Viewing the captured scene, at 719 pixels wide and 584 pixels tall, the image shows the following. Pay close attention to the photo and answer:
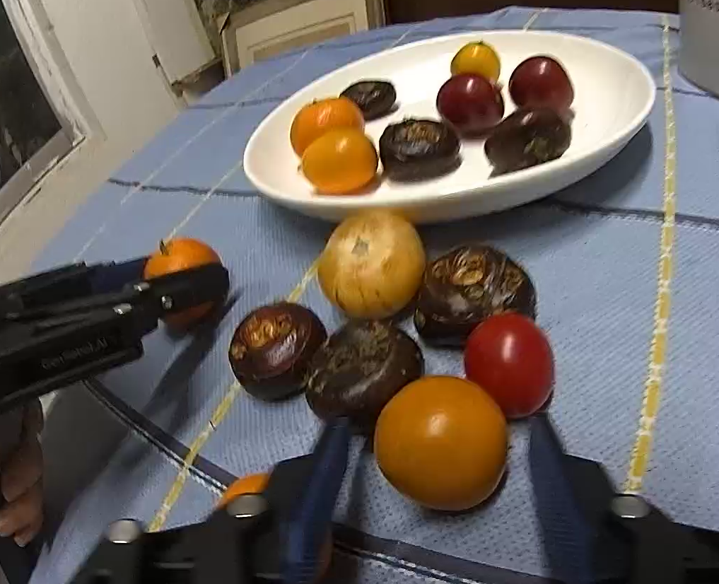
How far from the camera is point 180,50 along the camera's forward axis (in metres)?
1.262

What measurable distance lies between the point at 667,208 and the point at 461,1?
105.2 centimetres

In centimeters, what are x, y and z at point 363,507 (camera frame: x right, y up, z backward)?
(-0.1, -6.8, -12.7)

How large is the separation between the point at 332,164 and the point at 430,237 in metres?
0.064

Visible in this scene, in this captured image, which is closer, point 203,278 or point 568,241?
point 568,241

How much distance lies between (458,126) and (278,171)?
0.112 m

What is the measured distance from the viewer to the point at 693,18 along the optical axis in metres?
0.203

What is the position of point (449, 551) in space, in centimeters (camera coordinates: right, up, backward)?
(2.3, -7.5, -10.8)

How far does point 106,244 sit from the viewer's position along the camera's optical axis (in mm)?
360

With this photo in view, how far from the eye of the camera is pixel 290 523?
0.075m

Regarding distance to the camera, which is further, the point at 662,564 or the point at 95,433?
the point at 95,433

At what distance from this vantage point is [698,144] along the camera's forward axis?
0.612ft

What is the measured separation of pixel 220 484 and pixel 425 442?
3.70 inches

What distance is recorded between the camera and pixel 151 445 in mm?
177

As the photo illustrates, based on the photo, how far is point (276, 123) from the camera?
29.8 cm

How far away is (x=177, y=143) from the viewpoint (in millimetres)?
480

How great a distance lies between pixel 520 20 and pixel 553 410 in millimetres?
486

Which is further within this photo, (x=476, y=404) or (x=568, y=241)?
(x=568, y=241)

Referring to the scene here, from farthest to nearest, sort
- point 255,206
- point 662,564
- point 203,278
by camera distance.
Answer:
1. point 255,206
2. point 203,278
3. point 662,564

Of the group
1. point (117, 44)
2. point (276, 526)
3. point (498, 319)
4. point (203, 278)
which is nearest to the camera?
point (276, 526)

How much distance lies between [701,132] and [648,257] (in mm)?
130

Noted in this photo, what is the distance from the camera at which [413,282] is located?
159 mm

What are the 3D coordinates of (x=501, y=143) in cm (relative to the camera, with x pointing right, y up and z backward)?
(5.9, 6.5, -17.4)
